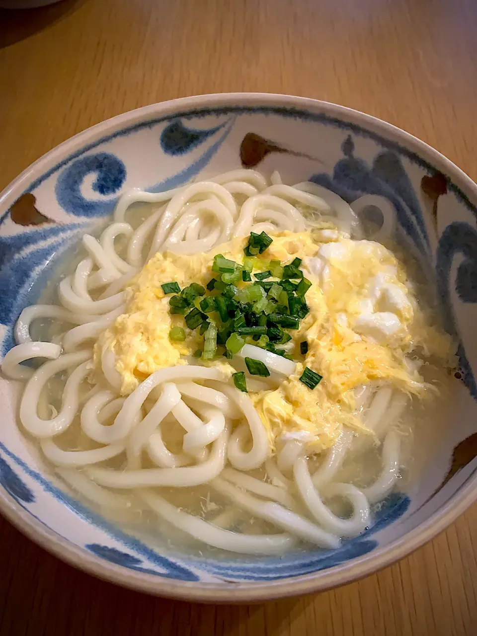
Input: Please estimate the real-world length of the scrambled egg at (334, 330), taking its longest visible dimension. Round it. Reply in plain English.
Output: It measures roughly 14 cm.
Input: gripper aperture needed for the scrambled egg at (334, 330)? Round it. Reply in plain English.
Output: Maybe 8 cm.
